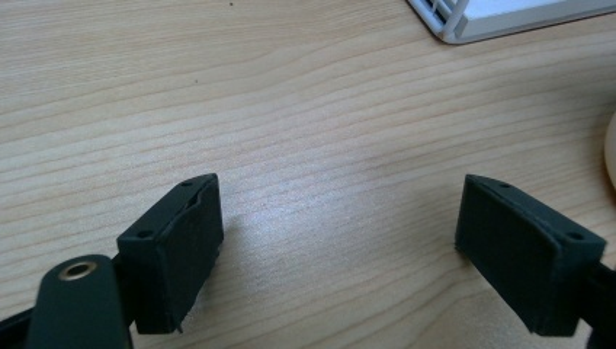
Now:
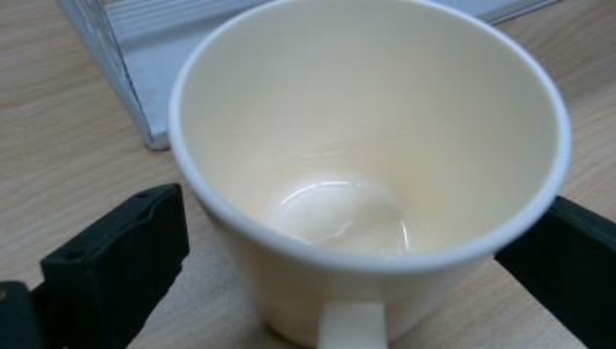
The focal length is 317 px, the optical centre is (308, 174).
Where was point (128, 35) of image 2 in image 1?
out of view
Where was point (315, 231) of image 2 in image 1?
out of view
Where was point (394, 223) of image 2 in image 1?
out of view
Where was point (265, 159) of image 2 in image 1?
out of view
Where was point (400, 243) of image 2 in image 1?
out of view
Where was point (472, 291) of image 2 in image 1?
out of view
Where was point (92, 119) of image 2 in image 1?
[356, 0]
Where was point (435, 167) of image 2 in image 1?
out of view
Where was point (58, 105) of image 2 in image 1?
out of view
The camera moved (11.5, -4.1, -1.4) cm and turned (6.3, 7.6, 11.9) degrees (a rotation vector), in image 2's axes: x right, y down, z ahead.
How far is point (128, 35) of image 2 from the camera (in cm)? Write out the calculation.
Same point in image 1: out of view, so can't triangulate
Depth ≈ 21.3 cm
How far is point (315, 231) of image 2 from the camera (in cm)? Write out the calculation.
Same point in image 1: out of view, so can't triangulate
Depth ≈ 13.2 cm
